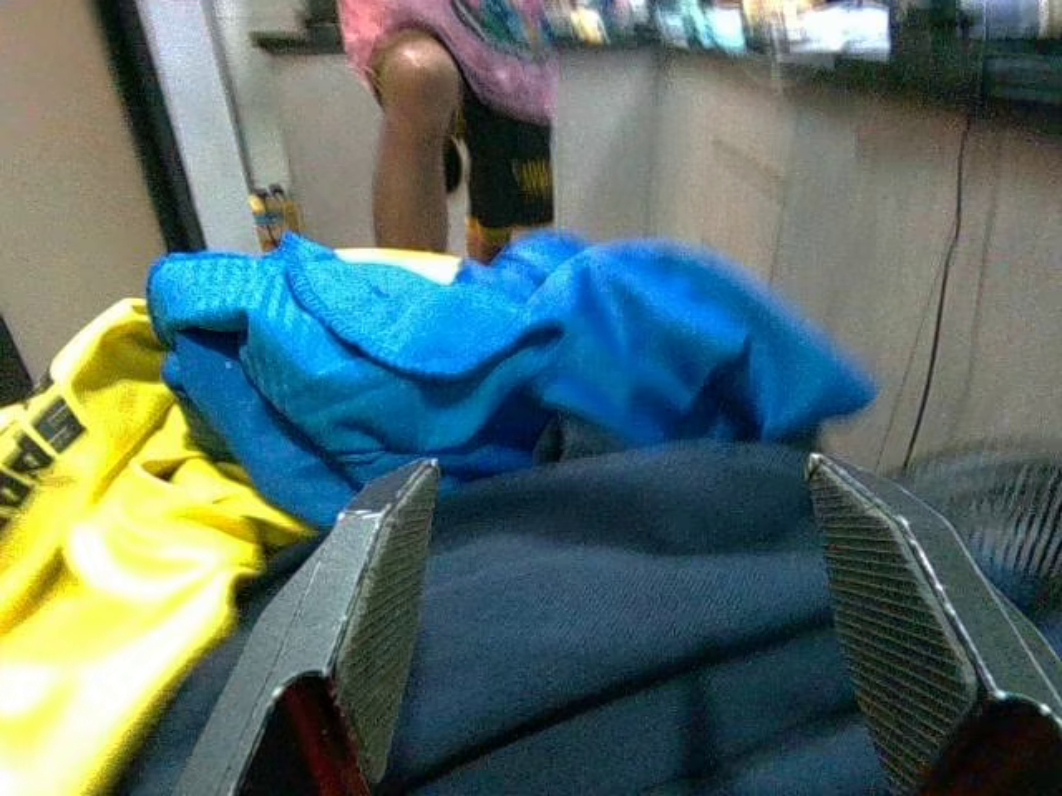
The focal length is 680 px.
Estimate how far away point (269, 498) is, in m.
0.212
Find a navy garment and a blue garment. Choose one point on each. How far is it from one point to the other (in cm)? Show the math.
Navy garment: at (662, 612), depth ≈ 16.0 cm
Blue garment: at (433, 349), depth ≈ 20.9 cm
Gap in the image plane ≈ 9.1 cm
Depth gap = 20.9 − 16.0 = 4.9 cm
Distance = √(gap in the image plane² + depth gap²) = √(9.1² + 4.9²) = 10.3 cm
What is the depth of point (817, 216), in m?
1.120
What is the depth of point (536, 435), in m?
0.228
